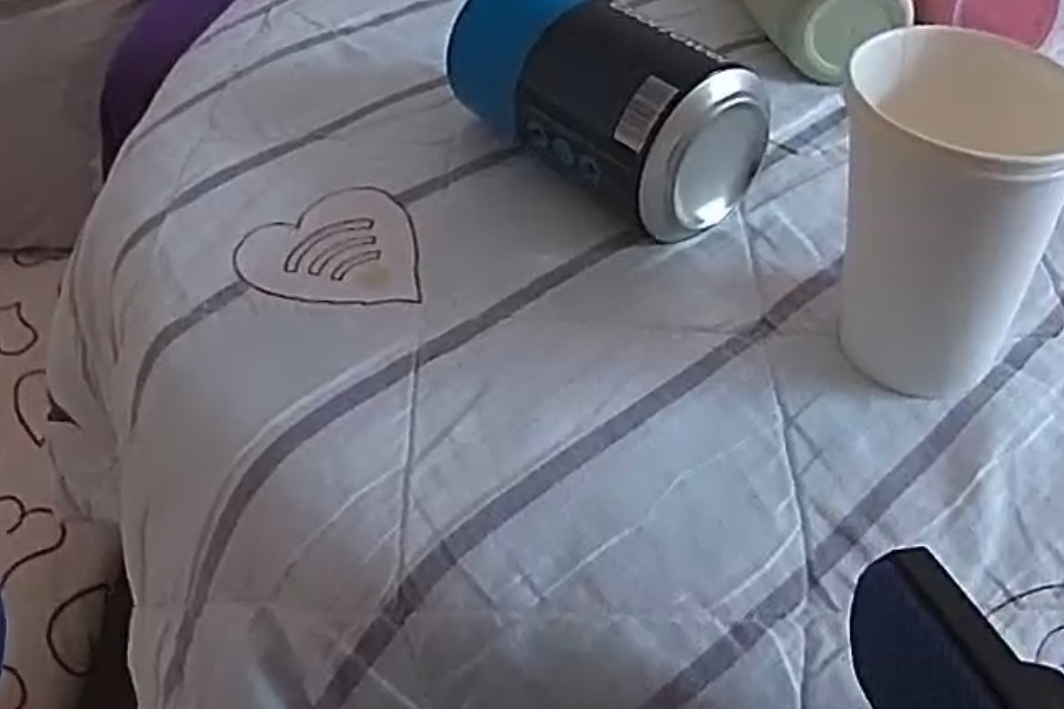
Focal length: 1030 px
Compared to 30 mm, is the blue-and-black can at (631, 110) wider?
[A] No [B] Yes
[B] Yes

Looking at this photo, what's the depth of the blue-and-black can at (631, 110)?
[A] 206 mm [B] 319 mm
[B] 319 mm

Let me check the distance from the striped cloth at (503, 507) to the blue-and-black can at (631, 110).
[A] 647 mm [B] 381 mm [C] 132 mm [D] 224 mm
[C] 132 mm

